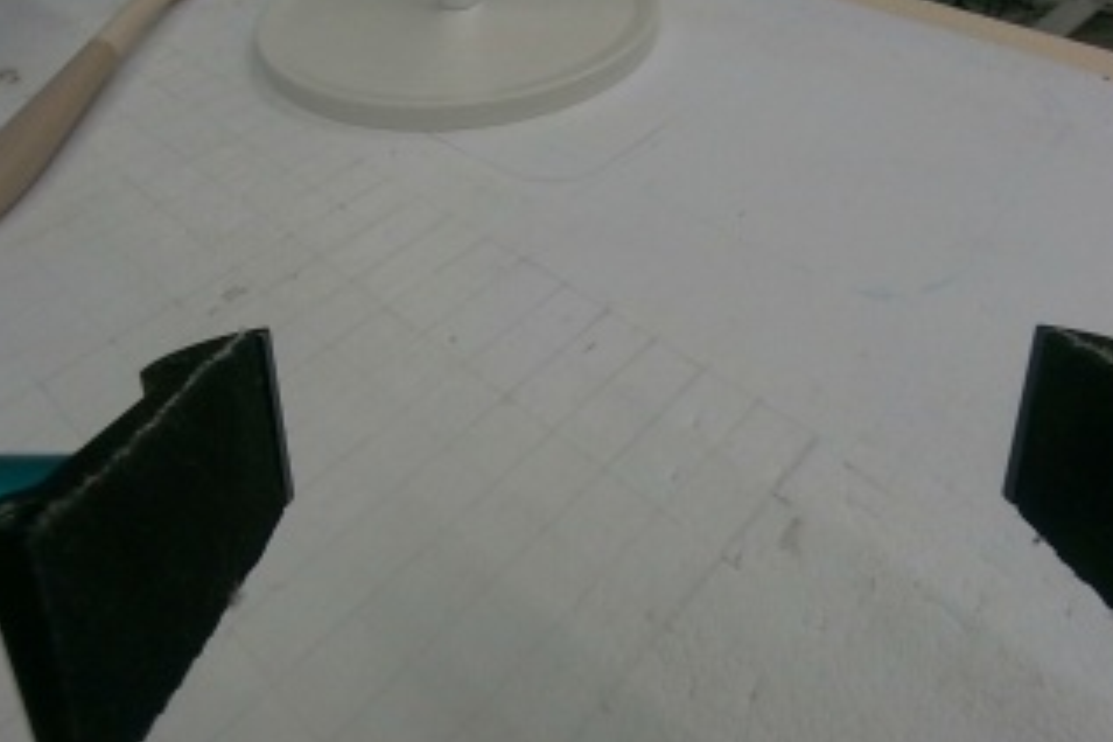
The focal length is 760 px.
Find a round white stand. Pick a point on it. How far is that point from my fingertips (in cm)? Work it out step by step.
Where the fingertips would meet: pixel (623, 369), depth ~ 11.2 cm
Round white stand: pixel (400, 64), depth ~ 35.5 cm
Forward = object depth - fingertip depth = 35.5 - 11.2 = 24.3 cm
Right of the fingertips ~ -8.5 cm
Down from the fingertips ~ -12.8 cm
Straight-line distance = sqrt(forward**2 + right**2 + down**2) = sqrt(24.3**2 + (-8.5)**2 + (-12.8)**2) = 28.8 cm
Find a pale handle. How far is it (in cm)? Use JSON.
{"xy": [15, 159], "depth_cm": 30.6}
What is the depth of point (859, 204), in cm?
28.9
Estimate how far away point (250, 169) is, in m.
0.318
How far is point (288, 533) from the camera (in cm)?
20.0
